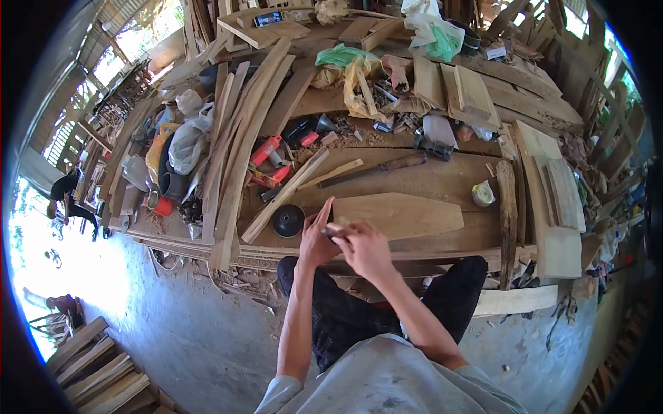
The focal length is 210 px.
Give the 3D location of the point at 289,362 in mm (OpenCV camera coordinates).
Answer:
(-98, 313, 350)

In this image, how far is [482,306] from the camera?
3.031ft

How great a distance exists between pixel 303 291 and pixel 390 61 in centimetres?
72.2

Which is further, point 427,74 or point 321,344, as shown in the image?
point 427,74

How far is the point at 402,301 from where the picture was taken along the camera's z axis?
372mm

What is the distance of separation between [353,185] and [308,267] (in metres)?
0.249

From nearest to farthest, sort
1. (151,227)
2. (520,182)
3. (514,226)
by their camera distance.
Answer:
1. (514,226)
2. (520,182)
3. (151,227)

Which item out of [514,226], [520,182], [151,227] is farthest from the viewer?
[151,227]

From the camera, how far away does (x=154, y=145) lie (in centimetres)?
56.6

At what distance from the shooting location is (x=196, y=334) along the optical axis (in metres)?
1.052

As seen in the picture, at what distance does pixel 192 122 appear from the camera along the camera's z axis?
566mm

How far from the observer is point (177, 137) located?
1.837ft

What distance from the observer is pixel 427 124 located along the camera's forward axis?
58.7 centimetres

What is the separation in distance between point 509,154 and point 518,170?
26.5 cm

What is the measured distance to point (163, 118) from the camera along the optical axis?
26.15 inches

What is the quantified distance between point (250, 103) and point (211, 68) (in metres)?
0.599

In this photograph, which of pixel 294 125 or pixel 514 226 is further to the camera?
pixel 294 125

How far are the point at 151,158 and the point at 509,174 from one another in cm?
121.4

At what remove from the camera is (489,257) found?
69.5cm

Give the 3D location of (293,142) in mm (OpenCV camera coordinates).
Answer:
(-134, -210, 620)

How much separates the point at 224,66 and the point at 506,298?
1.868 meters

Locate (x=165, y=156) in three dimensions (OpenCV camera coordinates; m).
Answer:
(-0.635, -0.198, 0.575)

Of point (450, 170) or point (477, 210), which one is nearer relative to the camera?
point (477, 210)
